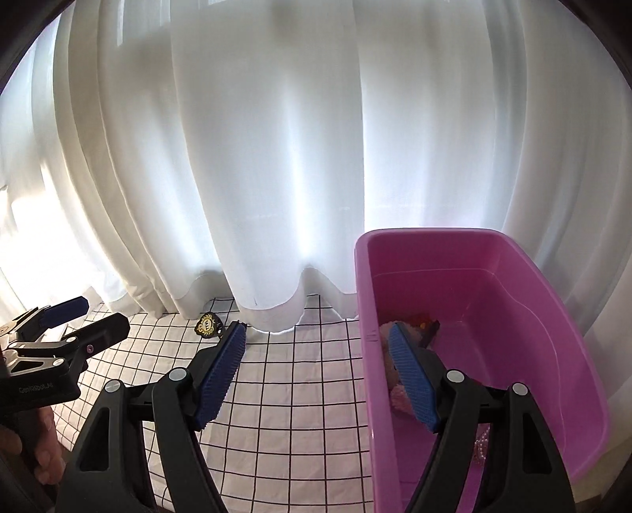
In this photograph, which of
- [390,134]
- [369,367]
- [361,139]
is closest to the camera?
[369,367]

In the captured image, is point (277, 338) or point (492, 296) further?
point (277, 338)

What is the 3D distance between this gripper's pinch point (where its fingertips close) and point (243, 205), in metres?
0.212

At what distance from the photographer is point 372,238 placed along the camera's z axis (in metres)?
0.307

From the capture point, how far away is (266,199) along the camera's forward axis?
0.297m

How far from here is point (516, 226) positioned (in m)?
0.277

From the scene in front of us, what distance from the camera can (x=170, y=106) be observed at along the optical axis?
256 millimetres

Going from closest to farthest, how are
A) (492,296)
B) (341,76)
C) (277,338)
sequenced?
(341,76) < (492,296) < (277,338)

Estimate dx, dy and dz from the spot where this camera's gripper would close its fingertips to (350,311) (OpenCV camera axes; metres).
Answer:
(0.059, 0.039, 0.300)

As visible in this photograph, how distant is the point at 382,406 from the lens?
0.145 m

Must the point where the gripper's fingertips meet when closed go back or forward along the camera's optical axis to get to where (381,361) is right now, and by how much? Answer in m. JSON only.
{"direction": "forward", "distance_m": 0.045}

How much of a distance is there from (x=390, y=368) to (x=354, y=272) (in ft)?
0.519

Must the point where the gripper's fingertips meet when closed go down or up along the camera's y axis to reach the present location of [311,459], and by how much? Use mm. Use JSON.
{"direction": "down", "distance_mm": 222}

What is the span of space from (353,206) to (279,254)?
125 mm

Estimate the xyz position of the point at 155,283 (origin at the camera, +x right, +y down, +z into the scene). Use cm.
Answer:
(-33.6, 2.9, 42.5)

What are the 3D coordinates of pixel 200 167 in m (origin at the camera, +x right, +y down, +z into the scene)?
(-0.140, -0.122, 0.249)

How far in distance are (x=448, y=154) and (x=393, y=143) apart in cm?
8.2

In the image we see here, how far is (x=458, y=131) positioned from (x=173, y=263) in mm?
512

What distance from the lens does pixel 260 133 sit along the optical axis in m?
0.249

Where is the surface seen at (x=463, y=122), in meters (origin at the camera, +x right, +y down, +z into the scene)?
(0.196, -0.196, 0.238)

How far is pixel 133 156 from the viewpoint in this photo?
10.34 inches

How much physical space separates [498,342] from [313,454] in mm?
326

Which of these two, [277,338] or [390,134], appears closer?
[390,134]

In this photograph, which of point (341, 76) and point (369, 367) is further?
point (341, 76)

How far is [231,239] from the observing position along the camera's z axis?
305 mm

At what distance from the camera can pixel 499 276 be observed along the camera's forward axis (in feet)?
1.000

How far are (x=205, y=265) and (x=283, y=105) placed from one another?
13.34 inches
